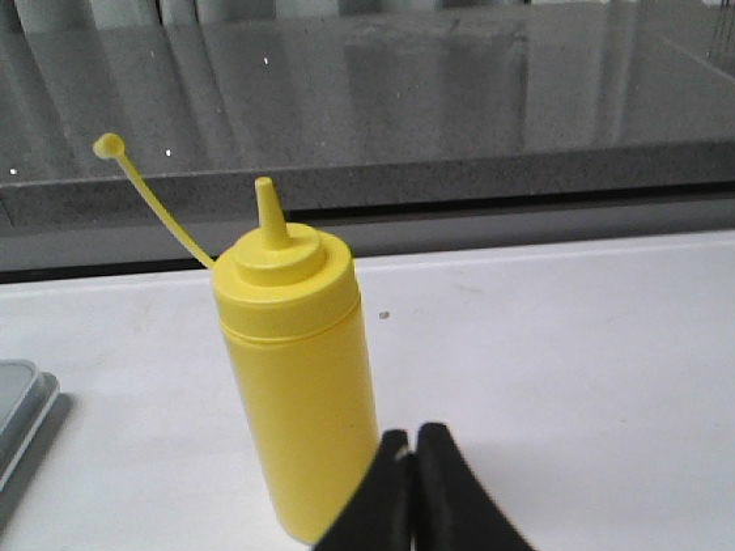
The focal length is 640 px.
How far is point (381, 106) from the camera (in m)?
0.658
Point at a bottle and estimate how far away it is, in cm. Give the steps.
Location: (283, 282)
Opposite edges: (223, 332), (353, 267)
Apparent span = sqrt((353 - 223)^2 + (332 - 267)^2) = 145 px
Real span ≈ 6.1 cm
Distance from the camera = focal length * real span / apparent span = 640 * 6.1 / 145 = 26.9 cm
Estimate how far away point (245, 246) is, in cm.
27.5
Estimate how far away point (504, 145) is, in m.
0.556
